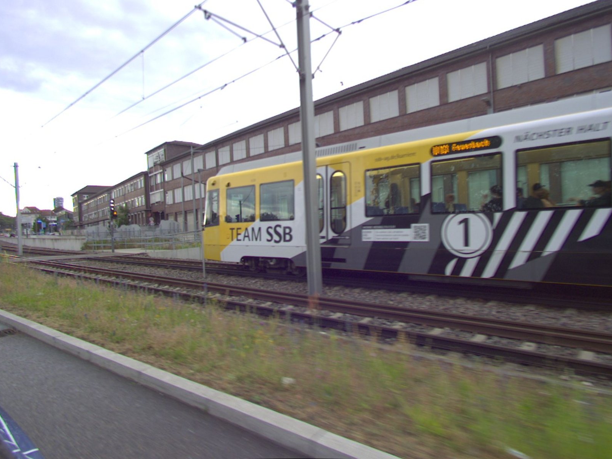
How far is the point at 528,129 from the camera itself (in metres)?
7.23

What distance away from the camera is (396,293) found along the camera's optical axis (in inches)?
374

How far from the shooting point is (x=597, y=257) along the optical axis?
656cm

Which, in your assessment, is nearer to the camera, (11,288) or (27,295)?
(27,295)

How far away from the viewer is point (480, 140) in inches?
308

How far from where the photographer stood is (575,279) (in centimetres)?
684

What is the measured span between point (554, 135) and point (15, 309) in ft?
35.5

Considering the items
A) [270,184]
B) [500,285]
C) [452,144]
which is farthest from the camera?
[270,184]

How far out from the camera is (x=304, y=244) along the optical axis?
425 inches

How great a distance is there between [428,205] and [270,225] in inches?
196

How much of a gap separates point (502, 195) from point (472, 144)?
1.18 meters

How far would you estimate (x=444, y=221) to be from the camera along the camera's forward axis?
824 centimetres

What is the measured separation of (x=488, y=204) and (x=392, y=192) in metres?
3.60

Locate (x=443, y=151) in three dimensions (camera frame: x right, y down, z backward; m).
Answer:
(2.98, -1.65, -8.27)

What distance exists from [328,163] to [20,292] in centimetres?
816

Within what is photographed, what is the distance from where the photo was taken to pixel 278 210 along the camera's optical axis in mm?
12813

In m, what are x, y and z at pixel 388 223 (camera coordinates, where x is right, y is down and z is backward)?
(1.95, -0.13, -9.10)

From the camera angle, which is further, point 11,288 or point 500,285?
point 11,288

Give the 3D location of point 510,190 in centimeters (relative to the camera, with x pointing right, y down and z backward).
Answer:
(397, -73, -746)

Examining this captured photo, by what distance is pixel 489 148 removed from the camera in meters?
7.67

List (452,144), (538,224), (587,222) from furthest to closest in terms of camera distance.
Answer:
(452,144) → (538,224) → (587,222)

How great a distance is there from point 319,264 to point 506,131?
16.6 ft

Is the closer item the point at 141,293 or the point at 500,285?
the point at 500,285
